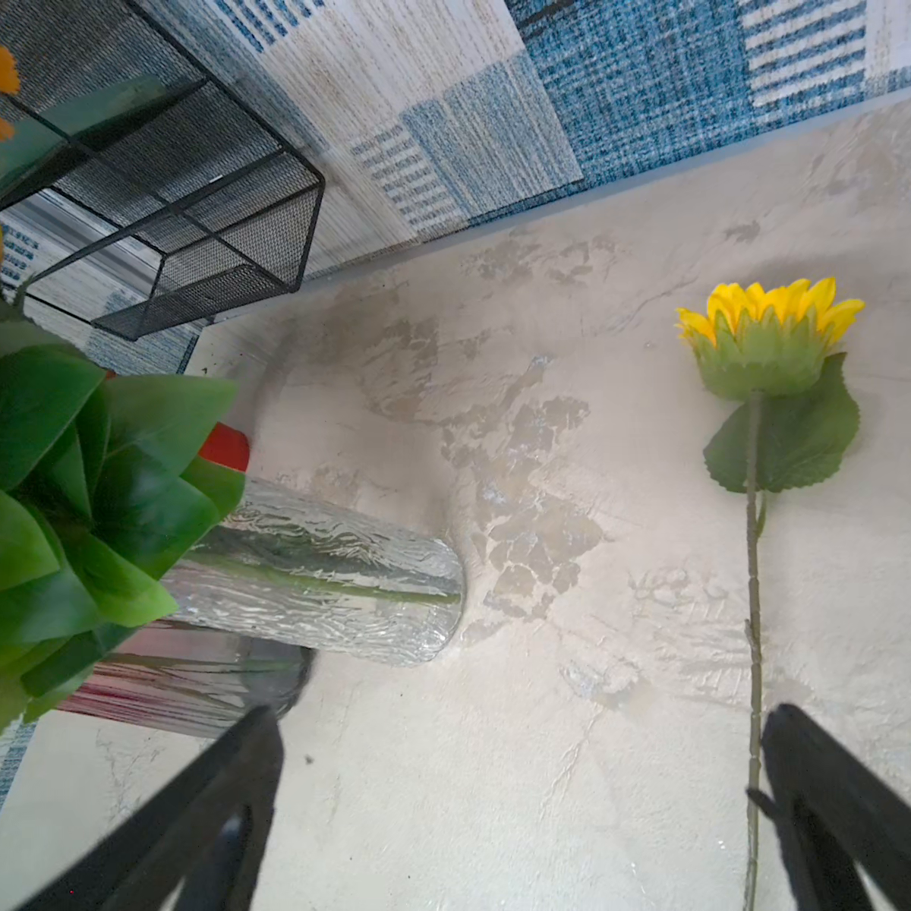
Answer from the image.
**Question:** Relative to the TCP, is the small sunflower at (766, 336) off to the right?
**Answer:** yes

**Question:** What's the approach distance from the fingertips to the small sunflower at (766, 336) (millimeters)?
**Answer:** 187 millimeters

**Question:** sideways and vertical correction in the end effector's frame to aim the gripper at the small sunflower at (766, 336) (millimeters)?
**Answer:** 118 millimeters right, 22 millimeters up

